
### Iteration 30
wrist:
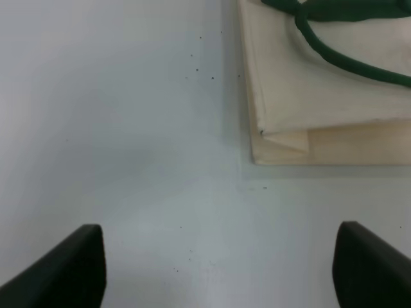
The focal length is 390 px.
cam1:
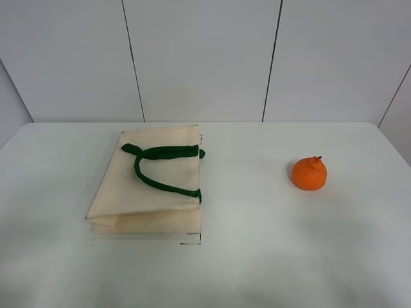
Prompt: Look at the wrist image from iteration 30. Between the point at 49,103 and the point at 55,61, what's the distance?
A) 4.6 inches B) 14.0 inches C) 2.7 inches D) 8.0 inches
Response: C


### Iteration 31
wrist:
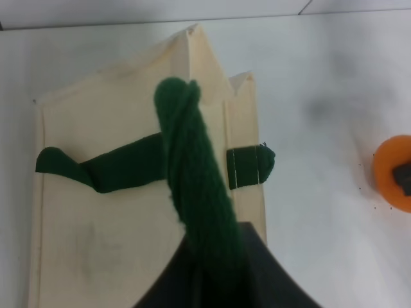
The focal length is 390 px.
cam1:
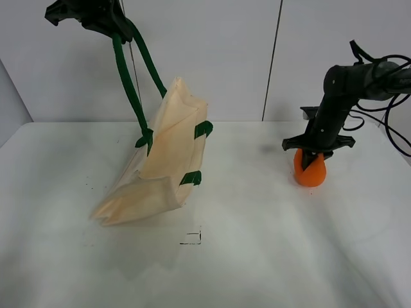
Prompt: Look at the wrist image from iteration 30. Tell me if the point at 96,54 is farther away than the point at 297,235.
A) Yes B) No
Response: A

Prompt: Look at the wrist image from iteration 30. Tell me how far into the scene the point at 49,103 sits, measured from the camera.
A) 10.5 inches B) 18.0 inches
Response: B

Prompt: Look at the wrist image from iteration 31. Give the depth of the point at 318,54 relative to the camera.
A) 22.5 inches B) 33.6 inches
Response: A

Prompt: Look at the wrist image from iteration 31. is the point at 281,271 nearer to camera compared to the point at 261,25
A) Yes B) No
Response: A

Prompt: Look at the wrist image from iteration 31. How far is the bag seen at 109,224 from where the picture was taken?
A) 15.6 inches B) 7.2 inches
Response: A

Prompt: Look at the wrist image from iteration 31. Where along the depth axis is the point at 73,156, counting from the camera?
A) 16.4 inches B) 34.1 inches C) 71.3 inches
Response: A

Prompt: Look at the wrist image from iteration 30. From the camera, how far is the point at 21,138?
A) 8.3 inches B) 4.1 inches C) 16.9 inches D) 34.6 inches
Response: C

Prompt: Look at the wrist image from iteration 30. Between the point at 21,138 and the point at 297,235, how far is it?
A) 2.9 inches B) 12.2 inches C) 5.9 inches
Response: B

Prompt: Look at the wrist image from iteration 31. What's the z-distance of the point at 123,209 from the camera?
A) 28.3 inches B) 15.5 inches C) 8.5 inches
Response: B

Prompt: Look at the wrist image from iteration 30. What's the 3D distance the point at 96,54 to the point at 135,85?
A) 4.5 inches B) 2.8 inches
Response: B

